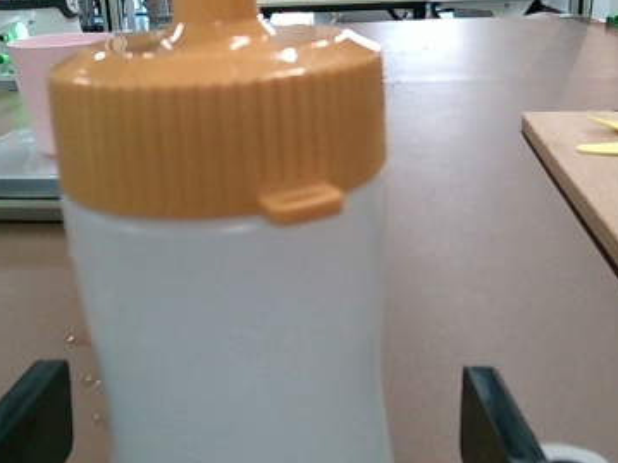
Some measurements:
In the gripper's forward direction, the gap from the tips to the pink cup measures 307 mm.
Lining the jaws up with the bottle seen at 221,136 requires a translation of 2 mm to the left and 68 mm up.
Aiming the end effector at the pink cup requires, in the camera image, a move up.
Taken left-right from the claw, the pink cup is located 177 mm to the left.
